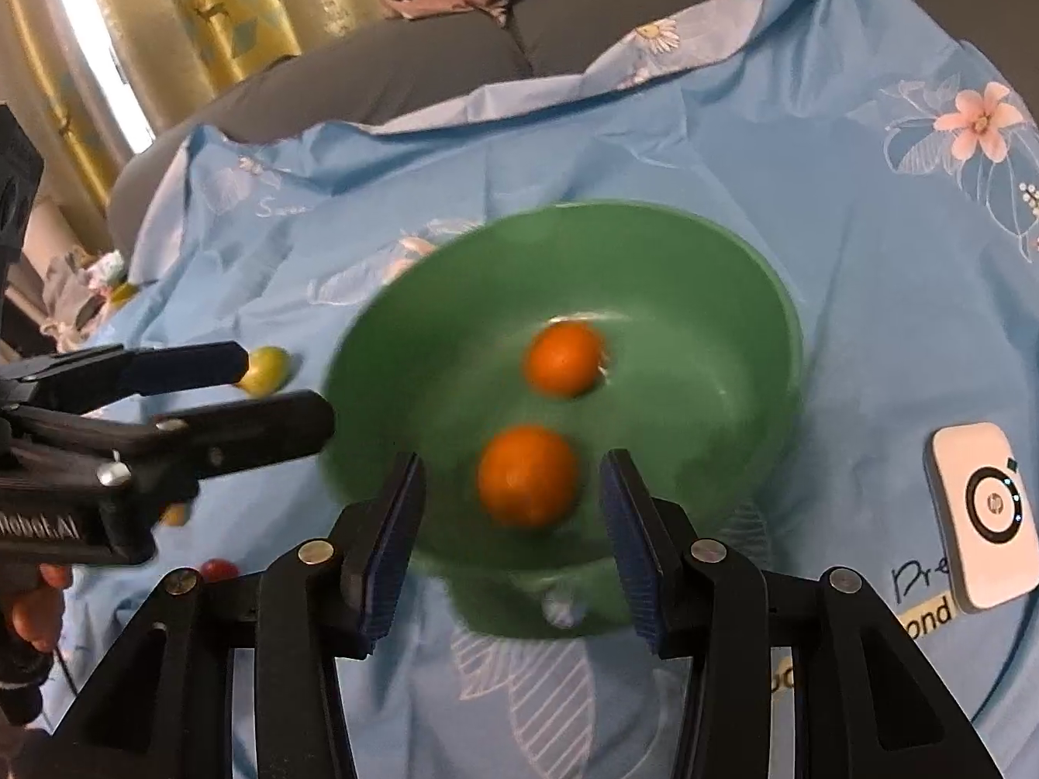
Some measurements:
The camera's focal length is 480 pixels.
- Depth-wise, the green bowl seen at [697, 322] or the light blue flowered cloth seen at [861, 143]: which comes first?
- the green bowl
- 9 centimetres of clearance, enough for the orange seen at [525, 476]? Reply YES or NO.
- YES
